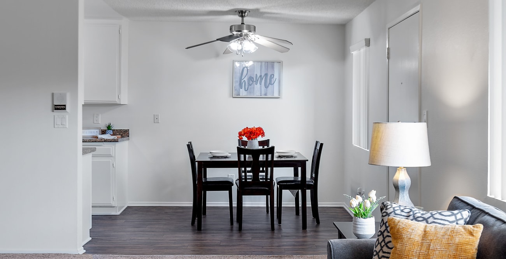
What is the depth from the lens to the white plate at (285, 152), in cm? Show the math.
Edge pixels: (276, 153), (295, 153)
Real span parallel to the image plane ≈ 21.8 cm
Apparent span = 295 - 276 = 19 px
Focal length ≈ 390 px
Distance from the camera = focal length · real span / apparent span = 390 · 21.8 / 19 = 447.5 cm
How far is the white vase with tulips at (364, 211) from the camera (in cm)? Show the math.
Edge pixels: (370, 191), (370, 238)
Real span parallel to the image plane ≈ 24.6 cm
Apparent span = 238 - 191 = 47 px
Distance from the camera = focal length · real span / apparent span = 390 · 24.6 / 47 = 204.1 cm
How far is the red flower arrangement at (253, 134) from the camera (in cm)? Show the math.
Edge pixels: (238, 134), (264, 132)
Real span parallel to the image plane ≈ 28.4 cm
Apparent span = √((264 - 238)² + (134 - 132)²) = 26 px
Distance from the camera = focal length · real span / apparent span = 390 · 28.4 / 26 = 426.0 cm
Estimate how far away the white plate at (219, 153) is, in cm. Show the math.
Edge pixels: (209, 154), (230, 154)
Real span parallel to the image plane ≈ 22.4 cm
Apparent span = 230 - 209 = 21 px
Distance from the camera = focal length · real span / apparent span = 390 · 22.4 / 21 = 416.0 cm
